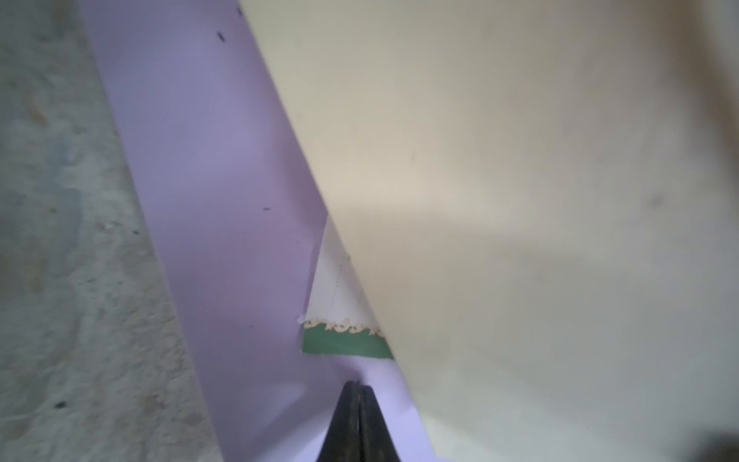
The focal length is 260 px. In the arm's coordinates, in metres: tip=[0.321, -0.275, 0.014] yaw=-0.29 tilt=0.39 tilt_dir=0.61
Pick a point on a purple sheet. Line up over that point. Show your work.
Purple sheet: pixel (232, 204)
Where the gripper would land: (351, 386)
Error right in the picture ≈ -0.037 m
Error up in the picture ≈ 0.064 m
Picture right, in the arm's axes = (cos(yaw), sin(yaw)) = (cos(-0.29), sin(-0.29)) = (0.958, -0.286)
Picture up, in the arm's axes = (-sin(yaw), cos(yaw)) = (0.286, 0.958)
Move = error right · picture right + error up · picture up = -0.037 · (0.958, -0.286) + 0.064 · (0.286, 0.958) = (-0.017, 0.072) m
Target = tip + move = (0.321, -0.275) + (-0.017, 0.072) = (0.304, -0.203) m
Distance to move = √((-0.017)² + 0.072²) = 0.074 m
Already lined up (within 0.02 m)? 0.074 ≥ 0.02, so no
